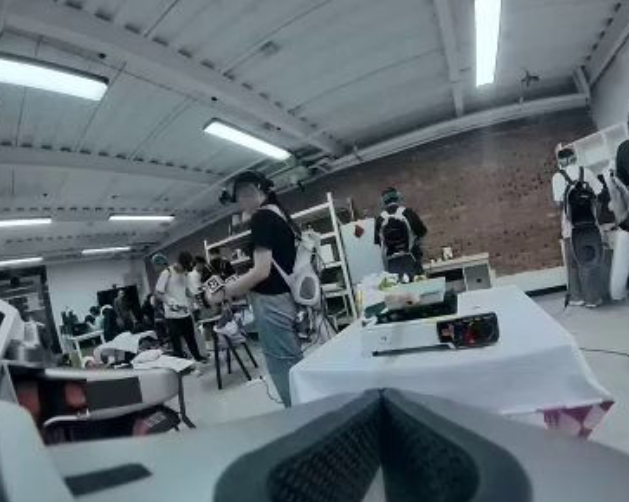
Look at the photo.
Which has the larger depth value, pixel (207, 141) or pixel (536, 364)? Between pixel (207, 141) and pixel (536, 364), the object deeper in the scene is pixel (207, 141).
Which is at less depth: pixel (200, 416) or pixel (274, 90)? Measured from the camera, the closer of pixel (200, 416) and pixel (274, 90) is pixel (200, 416).
Please determine how far apart pixel (343, 263) and pixel (536, 364) are. (Unit: meters) Between pixel (343, 263) and pixel (536, 364), the distance is 3.39 meters.
What's the camera's distance to pixel (343, 263)? (Unit: meters) Pixel (343, 263) is at a depth of 3.77 meters.
Which one is less deep in the scene, pixel (425, 108) or pixel (415, 40)? Comparing how far pixel (425, 108) and pixel (415, 40) are from the camera, the nearer is pixel (415, 40).
Find the real distance, not the image one, between pixel (415, 40) and pixel (207, 141). (Unit: meters) The segment joining pixel (415, 40) and pixel (207, 141) has a length of 2.85 meters.
